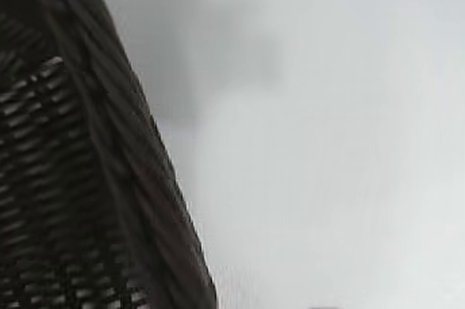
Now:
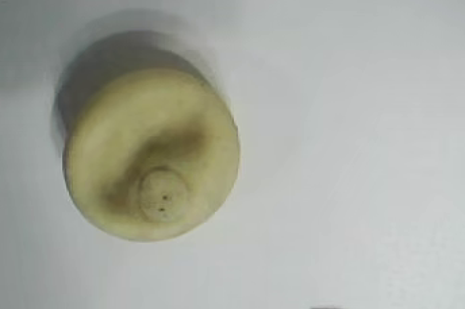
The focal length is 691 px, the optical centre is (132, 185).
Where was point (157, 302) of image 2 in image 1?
out of view
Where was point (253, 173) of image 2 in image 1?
out of view
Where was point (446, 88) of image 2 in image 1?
out of view
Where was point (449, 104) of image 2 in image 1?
out of view
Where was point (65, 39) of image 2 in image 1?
out of view
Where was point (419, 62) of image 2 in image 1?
out of view
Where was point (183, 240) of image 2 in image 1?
out of view
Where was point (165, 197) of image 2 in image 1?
out of view
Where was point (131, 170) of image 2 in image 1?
out of view
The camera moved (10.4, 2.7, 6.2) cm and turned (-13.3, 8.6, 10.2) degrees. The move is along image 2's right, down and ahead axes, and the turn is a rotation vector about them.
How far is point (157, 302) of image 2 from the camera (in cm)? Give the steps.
Match in image 1: out of view, so can't triangulate
Depth by eye ~ 27.2 cm
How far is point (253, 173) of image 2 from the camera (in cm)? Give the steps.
Match in image 1: out of view, so can't triangulate
Depth by eye ~ 25.2 cm
